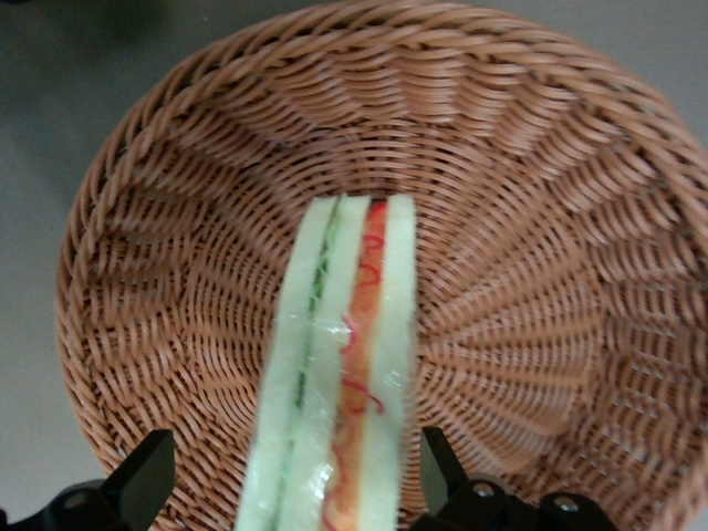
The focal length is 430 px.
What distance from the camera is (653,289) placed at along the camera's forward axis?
182 mm

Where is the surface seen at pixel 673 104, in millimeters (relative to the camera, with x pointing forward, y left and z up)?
(192, -142, 75)

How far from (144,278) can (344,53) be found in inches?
5.52

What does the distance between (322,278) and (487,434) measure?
13.3cm

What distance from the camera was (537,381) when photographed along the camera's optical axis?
0.712ft

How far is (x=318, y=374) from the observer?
0.488 feet

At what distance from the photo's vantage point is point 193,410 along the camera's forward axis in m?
0.243

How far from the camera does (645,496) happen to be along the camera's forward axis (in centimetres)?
19.2

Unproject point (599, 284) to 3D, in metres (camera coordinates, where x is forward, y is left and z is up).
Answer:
(0.201, -0.114, -0.007)

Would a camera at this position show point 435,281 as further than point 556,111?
Yes

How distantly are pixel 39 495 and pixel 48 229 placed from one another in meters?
0.190

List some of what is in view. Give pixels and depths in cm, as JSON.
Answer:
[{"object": "triangular white-bread sandwich", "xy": [337, 375], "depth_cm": 14.8}]

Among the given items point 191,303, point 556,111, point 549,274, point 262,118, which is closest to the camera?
point 556,111

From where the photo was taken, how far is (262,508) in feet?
0.440

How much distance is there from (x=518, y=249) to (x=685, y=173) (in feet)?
0.225

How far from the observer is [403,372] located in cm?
15.1

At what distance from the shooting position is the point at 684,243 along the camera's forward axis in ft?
0.535

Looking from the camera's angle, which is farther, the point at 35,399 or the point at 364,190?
the point at 35,399
